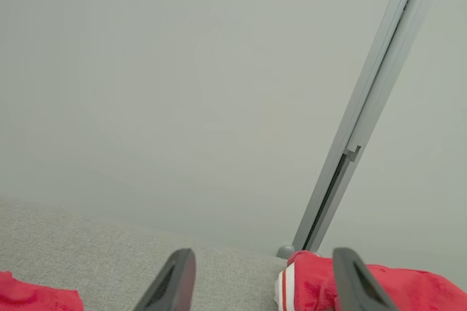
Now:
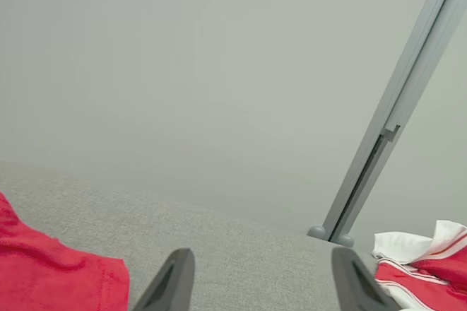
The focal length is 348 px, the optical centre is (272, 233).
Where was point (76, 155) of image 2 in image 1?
[40, 182]
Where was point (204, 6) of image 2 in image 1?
[167, 35]
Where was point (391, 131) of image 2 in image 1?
[353, 151]
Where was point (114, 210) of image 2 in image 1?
[73, 239]
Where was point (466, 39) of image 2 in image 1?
[419, 64]
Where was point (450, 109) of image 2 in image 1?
[407, 129]
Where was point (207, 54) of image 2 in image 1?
[171, 80]
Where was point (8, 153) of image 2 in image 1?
out of view
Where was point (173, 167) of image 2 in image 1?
[140, 190]
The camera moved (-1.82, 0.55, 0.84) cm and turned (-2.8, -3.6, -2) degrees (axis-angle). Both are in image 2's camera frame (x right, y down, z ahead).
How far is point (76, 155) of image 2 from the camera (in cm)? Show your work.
In image 1: (40, 182)
Lens distortion: small
Corrected for the turn = (40, 182) rotated by (2.8, 3.6, 2) degrees = (71, 159)
Disparity in x = 71 - 76 = -5 px, too small to triangulate
Estimated depth: about 69.8 cm
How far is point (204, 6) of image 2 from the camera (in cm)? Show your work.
In image 1: (167, 35)
Lens distortion: small
Corrected for the turn = (167, 35) rotated by (2.8, 3.6, 2) degrees = (195, 12)
Disparity in x = 195 - 204 = -9 px, too small to triangulate
Estimated depth: about 58.0 cm
